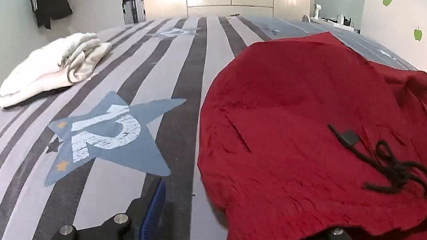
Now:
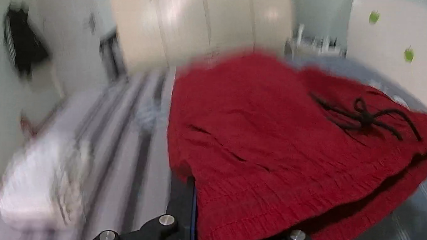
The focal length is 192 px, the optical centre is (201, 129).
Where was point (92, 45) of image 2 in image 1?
[114, 2]
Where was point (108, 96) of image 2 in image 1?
[131, 28]
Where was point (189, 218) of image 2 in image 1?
on the gripper
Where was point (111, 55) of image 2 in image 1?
[132, 10]
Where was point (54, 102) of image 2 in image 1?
hidden
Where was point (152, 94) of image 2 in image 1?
[173, 25]
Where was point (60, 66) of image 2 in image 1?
[79, 23]
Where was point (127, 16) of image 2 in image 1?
out of view
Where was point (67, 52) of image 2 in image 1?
[88, 9]
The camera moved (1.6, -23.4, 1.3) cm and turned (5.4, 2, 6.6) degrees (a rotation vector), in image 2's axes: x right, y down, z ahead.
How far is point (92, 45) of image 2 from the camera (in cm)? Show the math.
In image 1: (114, 2)
Lens distortion: too large to triangulate
Estimated depth ≈ 198.3 cm
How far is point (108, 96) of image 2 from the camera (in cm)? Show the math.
In image 1: (131, 28)
Lens distortion: too large to triangulate
Estimated depth ≈ 86.6 cm
